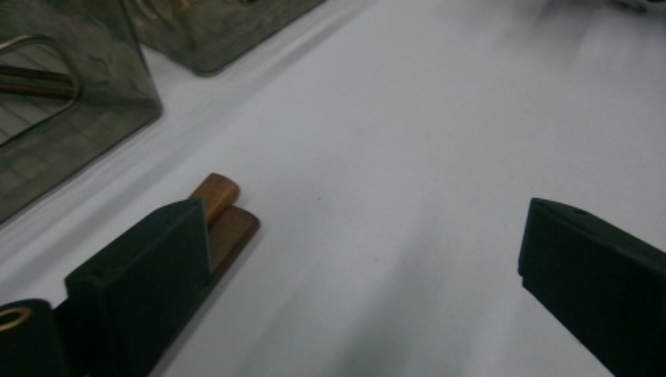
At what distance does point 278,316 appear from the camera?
13.3 cm

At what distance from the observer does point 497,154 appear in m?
0.19

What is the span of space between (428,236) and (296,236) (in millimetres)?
61

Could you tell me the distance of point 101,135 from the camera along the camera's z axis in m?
0.16

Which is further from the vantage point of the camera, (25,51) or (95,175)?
(95,175)

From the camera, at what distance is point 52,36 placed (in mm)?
123

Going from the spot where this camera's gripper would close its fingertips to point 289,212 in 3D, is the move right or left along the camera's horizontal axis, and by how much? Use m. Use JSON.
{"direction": "left", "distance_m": 0.030}

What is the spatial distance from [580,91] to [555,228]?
21.4 centimetres

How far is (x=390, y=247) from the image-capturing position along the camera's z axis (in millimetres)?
154

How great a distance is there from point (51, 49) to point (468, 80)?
0.733ft

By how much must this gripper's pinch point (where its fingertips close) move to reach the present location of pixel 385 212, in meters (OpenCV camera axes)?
(0.016, 0.004, 0.051)

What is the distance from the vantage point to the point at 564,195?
0.18 metres

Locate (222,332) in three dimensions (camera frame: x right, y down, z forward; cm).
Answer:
(-4.2, 5.4, 12.8)

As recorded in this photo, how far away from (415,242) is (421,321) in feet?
0.11

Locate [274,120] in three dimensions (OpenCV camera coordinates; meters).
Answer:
(-0.033, -0.039, 0.193)

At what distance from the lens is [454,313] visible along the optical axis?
0.459 ft

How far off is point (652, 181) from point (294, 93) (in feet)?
0.70

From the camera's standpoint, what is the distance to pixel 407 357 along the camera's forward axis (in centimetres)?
12.9

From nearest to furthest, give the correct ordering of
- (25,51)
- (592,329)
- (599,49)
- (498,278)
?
(592,329)
(25,51)
(498,278)
(599,49)

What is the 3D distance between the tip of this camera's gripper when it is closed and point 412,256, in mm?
52

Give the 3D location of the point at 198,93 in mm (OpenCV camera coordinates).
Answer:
(-79, -56, 199)

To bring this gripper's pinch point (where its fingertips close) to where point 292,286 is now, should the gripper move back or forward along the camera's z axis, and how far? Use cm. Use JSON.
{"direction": "forward", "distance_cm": 2.7}

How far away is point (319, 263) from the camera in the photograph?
0.15 meters

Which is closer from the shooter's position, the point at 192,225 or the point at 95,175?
the point at 192,225

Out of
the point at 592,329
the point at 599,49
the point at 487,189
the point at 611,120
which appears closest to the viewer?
the point at 592,329

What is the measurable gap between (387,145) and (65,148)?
0.15 meters

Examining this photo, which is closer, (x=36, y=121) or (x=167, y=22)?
(x=36, y=121)
